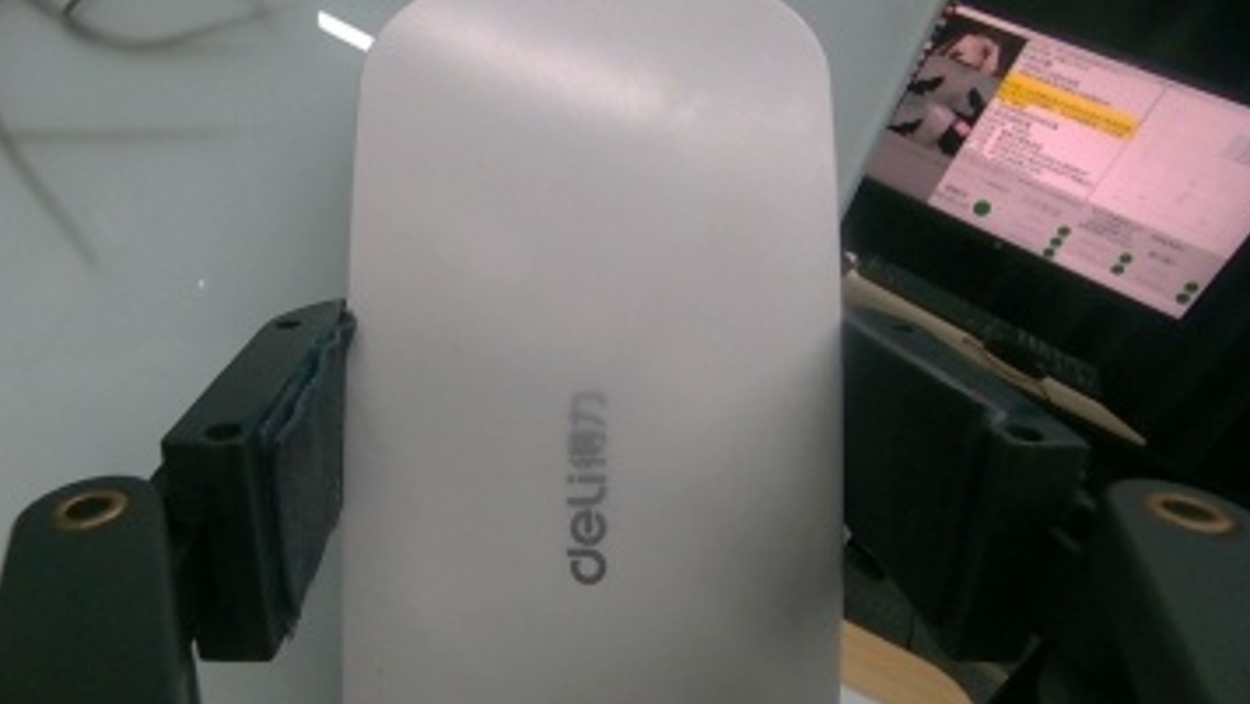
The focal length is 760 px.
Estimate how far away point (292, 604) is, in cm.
7.7
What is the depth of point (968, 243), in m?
1.495
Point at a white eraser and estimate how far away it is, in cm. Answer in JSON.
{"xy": [589, 527], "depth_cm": 9.4}
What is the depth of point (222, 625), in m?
0.073
